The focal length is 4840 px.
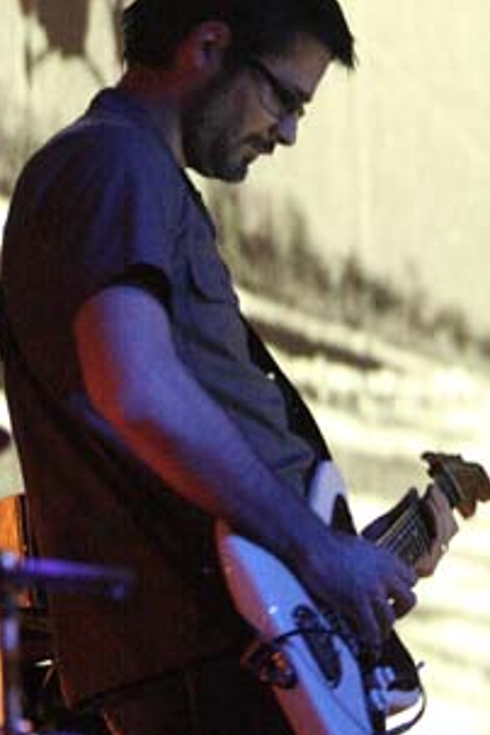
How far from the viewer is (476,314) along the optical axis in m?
9.24

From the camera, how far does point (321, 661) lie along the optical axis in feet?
15.5

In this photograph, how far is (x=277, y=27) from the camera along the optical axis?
525cm

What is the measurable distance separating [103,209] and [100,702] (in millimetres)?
488

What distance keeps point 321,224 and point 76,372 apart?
3.81 m

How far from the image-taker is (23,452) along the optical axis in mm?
4955

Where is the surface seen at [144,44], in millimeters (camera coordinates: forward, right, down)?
(5245, -109, -350)

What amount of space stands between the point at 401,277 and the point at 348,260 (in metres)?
0.25

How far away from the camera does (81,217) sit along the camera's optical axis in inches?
190

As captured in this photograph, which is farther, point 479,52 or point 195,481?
point 479,52

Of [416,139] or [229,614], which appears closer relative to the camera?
[229,614]

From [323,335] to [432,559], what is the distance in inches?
105

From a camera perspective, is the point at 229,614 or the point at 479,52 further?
the point at 479,52

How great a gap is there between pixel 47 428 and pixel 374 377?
381 cm

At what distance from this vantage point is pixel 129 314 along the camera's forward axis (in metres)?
4.70

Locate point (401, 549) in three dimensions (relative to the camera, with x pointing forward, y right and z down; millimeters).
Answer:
(5805, 188, 218)

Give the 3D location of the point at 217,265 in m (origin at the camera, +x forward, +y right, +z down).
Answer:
(5.05, -0.03, -0.11)

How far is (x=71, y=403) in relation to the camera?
4.84m

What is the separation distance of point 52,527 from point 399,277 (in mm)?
4125

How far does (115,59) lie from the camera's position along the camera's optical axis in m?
7.99

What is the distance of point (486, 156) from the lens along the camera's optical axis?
31.1 ft
